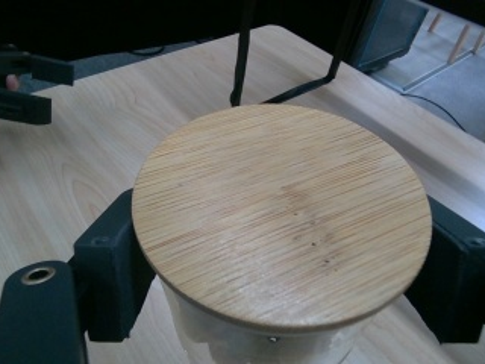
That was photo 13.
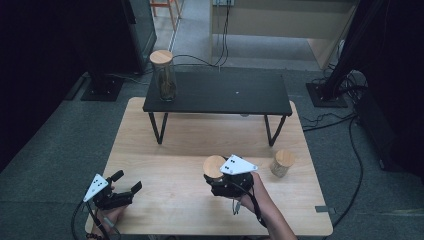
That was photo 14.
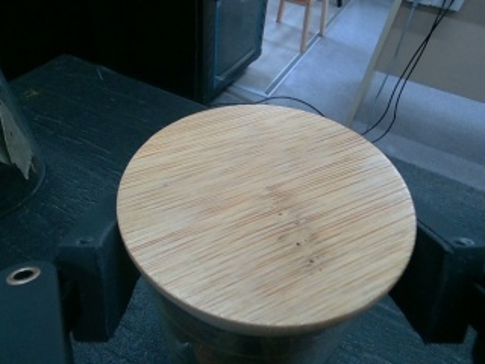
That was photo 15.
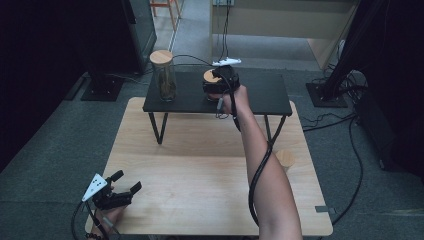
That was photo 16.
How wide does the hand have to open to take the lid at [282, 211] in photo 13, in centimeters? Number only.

6.5

